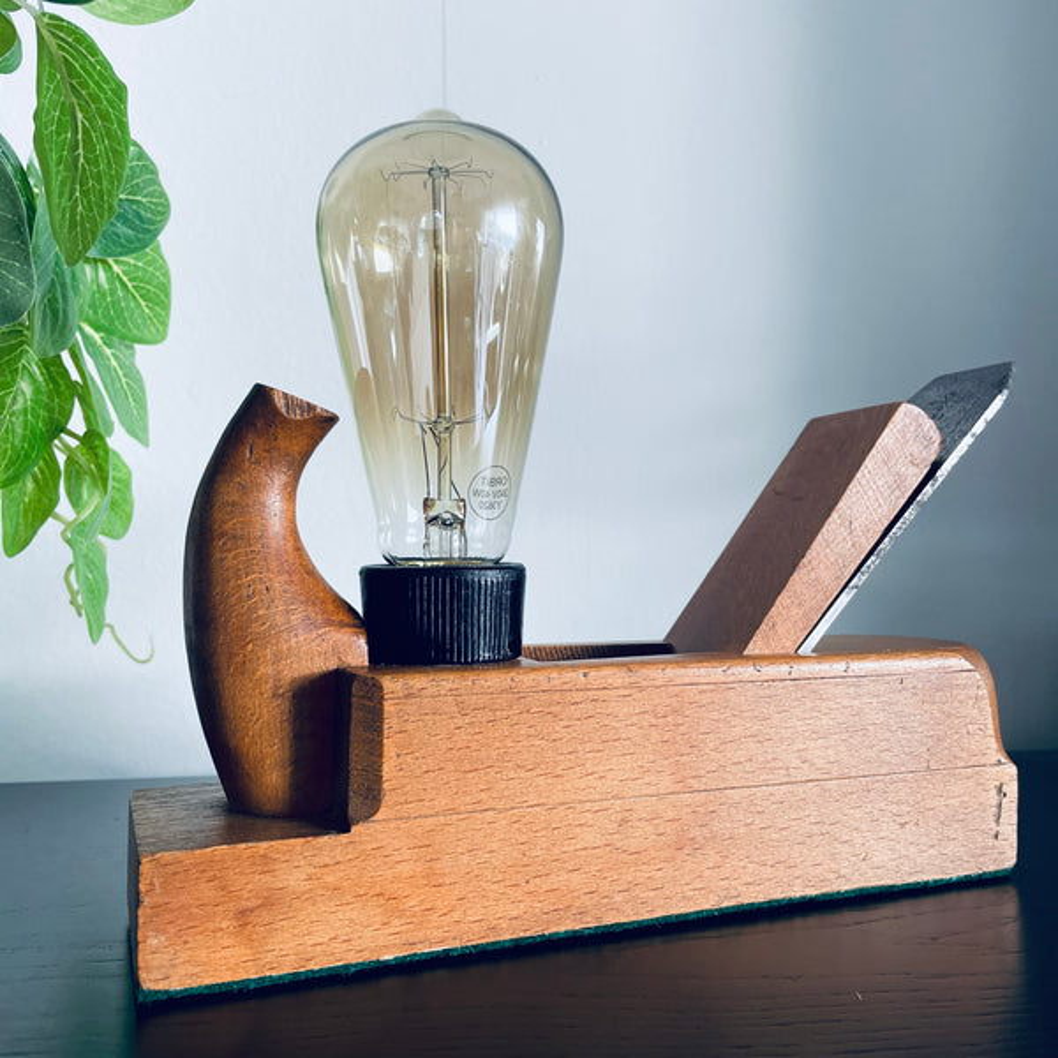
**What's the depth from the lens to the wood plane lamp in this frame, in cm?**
about 41 cm

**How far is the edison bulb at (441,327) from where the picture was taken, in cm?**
about 46 cm

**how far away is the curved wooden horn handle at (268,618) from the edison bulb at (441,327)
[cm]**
about 9 cm

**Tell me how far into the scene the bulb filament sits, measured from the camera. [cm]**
about 46 cm

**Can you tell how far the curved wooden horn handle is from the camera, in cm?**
about 42 cm

